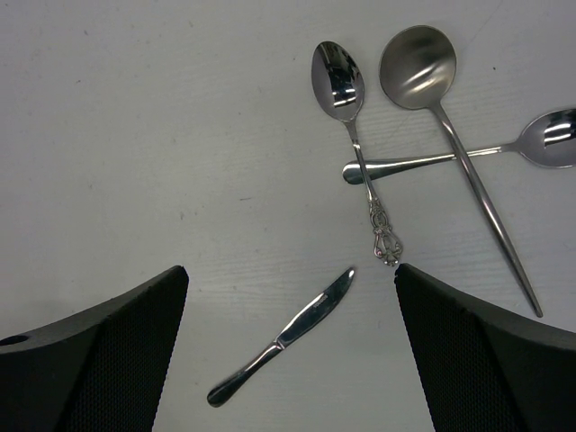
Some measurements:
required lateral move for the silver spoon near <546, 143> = right
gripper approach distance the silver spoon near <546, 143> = 9.2cm
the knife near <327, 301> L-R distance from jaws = right 2.7cm
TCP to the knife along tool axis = 5.1cm
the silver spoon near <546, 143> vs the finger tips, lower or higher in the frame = higher
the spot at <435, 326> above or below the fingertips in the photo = below
